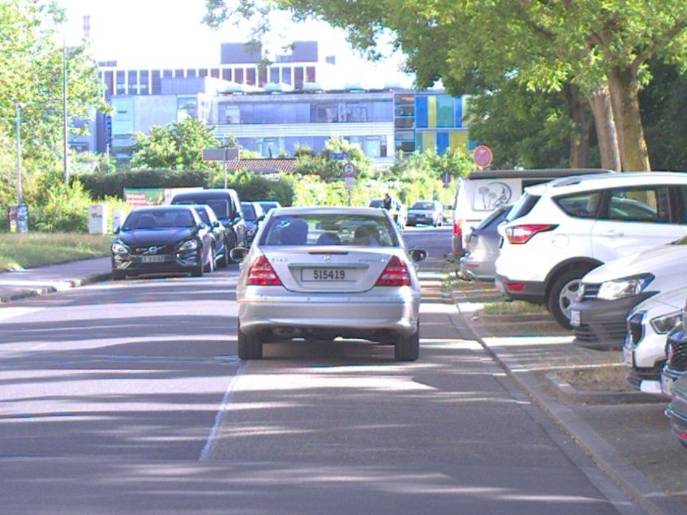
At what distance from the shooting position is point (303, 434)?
1913cm

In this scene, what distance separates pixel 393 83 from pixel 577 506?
3457 centimetres

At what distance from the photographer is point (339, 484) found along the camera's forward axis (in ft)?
51.4

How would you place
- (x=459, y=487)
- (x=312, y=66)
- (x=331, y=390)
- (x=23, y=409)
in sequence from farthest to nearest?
1. (x=312, y=66)
2. (x=331, y=390)
3. (x=23, y=409)
4. (x=459, y=487)

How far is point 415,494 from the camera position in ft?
51.1

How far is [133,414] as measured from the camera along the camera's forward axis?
67.5 feet

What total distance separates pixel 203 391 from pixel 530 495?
320 inches

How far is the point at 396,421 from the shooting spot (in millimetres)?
20357

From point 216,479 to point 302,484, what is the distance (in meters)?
0.51

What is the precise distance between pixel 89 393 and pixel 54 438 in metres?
4.34

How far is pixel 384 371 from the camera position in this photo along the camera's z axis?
1022 inches

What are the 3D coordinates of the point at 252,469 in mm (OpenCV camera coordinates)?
(-544, 1259, 16612)

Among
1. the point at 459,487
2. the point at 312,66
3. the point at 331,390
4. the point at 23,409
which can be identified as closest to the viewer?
the point at 459,487

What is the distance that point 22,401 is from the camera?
22346 millimetres

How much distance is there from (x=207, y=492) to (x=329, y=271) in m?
9.20

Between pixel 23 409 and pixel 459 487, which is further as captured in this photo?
pixel 23 409

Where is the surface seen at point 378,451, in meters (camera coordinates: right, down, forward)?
(0.22, 1.25, 17.97)

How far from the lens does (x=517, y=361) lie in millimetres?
27905

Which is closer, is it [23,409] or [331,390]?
[23,409]

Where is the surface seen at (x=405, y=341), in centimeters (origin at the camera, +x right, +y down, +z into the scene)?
(55, 73, 2451)

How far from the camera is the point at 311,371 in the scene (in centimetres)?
2575

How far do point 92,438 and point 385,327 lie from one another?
588 centimetres
